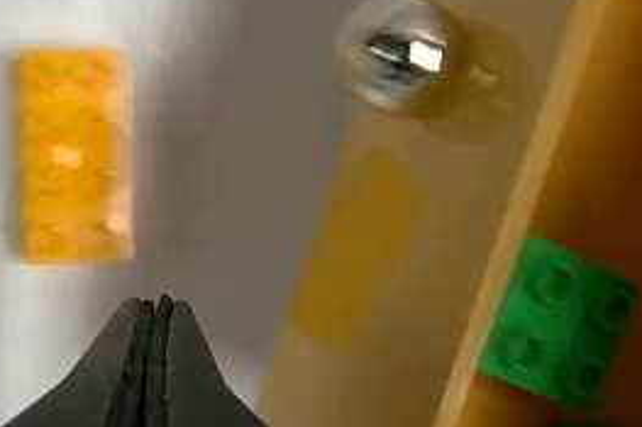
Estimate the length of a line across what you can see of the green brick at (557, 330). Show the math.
Real size ≈ 3.0 cm
Edges: (534, 390), (585, 261)
Size in pixels = √((585 - 534)² + (390 - 261)²) = 139 px
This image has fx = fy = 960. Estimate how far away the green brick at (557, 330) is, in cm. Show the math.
Depth = focal length · real size / size in pixels = 960 · 3.0 / 139 = 20.7 cm
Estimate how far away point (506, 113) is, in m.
0.151
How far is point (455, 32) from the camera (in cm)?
17.2
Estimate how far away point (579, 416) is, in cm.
21.9
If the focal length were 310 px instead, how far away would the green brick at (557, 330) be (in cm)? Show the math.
Depth = focal length · real size / size in pixels = 310 · 3.0 / 139 = 6.7 cm
